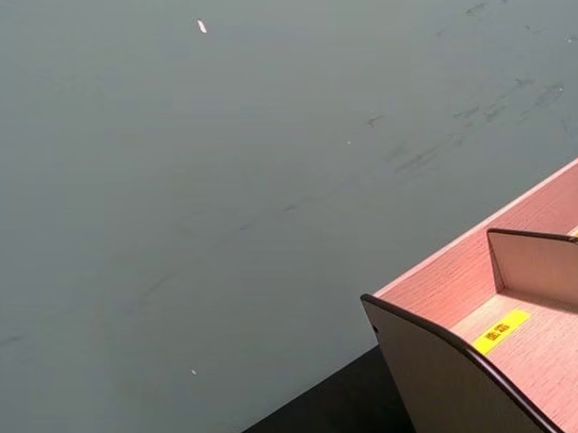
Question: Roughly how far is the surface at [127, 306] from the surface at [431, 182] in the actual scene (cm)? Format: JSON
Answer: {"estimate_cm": 31.9}

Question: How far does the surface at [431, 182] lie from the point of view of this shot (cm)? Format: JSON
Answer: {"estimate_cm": 43.3}

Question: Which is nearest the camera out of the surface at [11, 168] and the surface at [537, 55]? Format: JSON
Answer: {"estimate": "surface at [11, 168]"}

